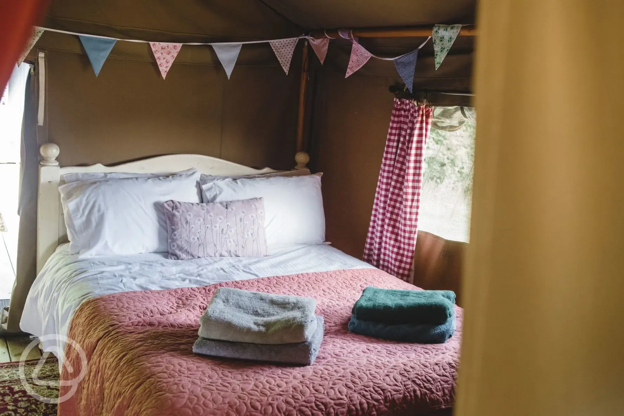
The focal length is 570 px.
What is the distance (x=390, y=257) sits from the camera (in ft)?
9.95

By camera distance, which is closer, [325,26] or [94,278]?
[94,278]

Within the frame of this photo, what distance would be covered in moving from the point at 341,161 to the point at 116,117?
1319 mm

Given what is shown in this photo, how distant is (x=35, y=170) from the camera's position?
9.50 ft

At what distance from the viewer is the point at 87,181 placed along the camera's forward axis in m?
2.79

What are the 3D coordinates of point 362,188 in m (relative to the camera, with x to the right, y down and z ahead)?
(0.30, -0.11, 3.35)

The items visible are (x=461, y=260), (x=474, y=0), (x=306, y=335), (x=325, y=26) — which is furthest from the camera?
(x=325, y=26)

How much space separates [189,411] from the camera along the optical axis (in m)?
1.45

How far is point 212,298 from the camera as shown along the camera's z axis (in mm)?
2010

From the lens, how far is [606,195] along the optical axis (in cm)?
72

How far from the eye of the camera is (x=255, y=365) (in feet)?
5.68

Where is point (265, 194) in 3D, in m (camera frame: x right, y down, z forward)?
(-0.26, -0.07, 3.12)

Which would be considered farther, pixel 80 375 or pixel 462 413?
pixel 80 375

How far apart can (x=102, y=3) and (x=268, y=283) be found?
5.56 ft

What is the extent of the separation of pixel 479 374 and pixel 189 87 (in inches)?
112

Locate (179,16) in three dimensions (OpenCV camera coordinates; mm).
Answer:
(-728, -1052, 3137)

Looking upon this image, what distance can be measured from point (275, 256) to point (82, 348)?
45.3 inches

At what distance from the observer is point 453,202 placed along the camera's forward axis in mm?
2811

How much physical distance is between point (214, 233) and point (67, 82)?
1.09 metres

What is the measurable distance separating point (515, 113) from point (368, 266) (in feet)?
7.49

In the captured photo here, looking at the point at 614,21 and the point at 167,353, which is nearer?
the point at 614,21

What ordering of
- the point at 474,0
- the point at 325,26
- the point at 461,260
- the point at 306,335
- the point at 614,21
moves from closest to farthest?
the point at 614,21
the point at 306,335
the point at 474,0
the point at 461,260
the point at 325,26

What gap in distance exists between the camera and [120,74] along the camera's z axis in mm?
3039
